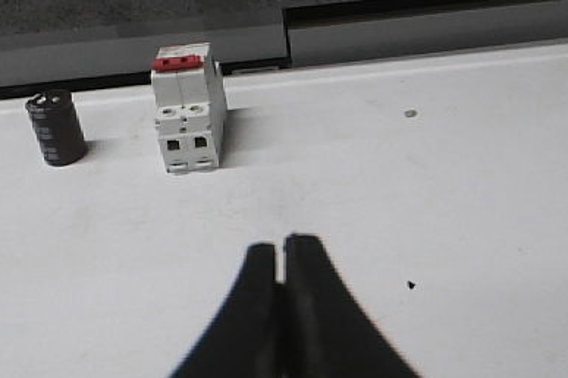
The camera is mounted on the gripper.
1. Distance of the black cylinder from the gripper fingertips, in m? Leave out the unit.
0.390
